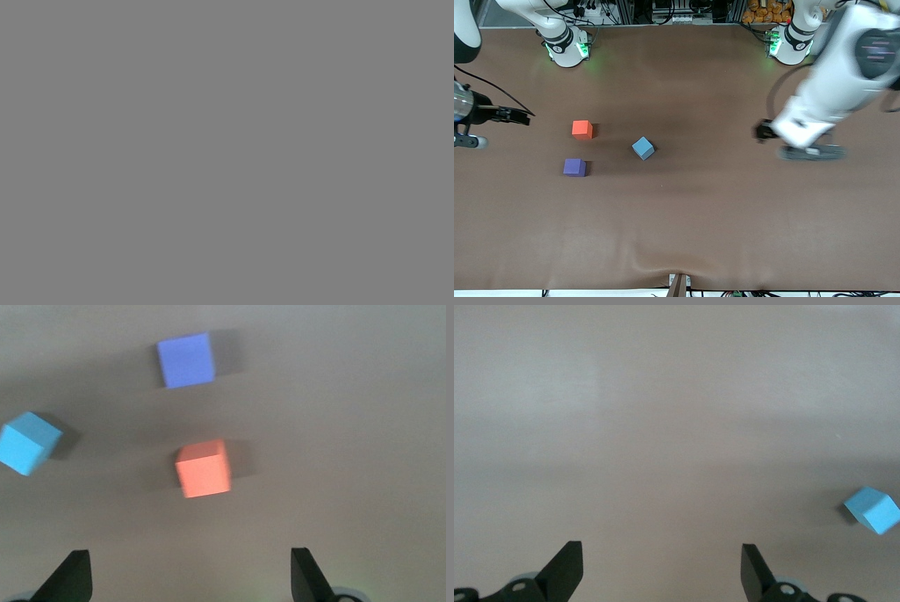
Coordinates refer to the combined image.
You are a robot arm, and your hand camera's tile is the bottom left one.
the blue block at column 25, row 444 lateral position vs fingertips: 25 centimeters left.
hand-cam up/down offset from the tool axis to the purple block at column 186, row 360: 12 centimeters up.
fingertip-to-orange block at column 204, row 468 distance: 32 centimeters.
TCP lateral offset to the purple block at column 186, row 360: 2 centimeters left.
